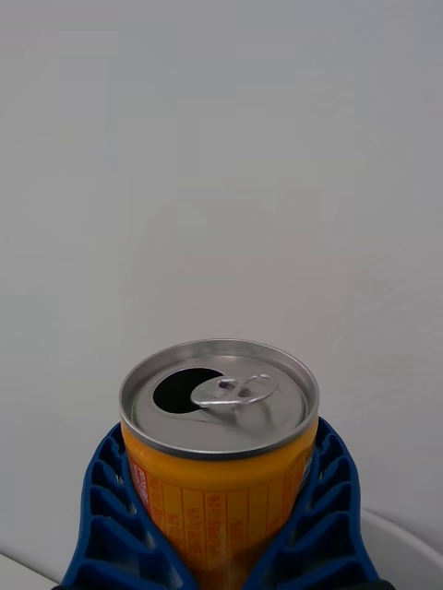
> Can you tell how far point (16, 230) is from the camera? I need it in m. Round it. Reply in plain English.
About 0.26 m from the camera.
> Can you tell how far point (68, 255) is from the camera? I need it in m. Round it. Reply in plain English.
About 0.25 m from the camera.
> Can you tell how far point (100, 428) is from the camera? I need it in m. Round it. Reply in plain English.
About 0.30 m from the camera.
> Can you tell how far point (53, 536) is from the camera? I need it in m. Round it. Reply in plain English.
About 0.41 m from the camera.
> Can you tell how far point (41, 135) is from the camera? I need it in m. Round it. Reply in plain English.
About 0.23 m from the camera.
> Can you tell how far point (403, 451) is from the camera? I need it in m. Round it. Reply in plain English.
About 0.20 m from the camera.
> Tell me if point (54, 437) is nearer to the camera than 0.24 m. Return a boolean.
False
